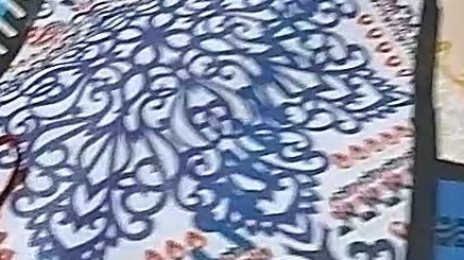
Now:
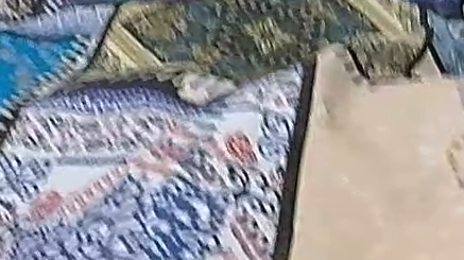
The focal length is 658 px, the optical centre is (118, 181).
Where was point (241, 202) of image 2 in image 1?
out of view
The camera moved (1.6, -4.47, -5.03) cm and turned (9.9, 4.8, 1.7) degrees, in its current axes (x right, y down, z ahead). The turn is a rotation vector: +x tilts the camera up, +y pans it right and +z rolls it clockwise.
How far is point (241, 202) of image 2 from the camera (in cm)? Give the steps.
Same point in image 1: out of view, so can't triangulate
Depth by eye ~ 25.9 cm
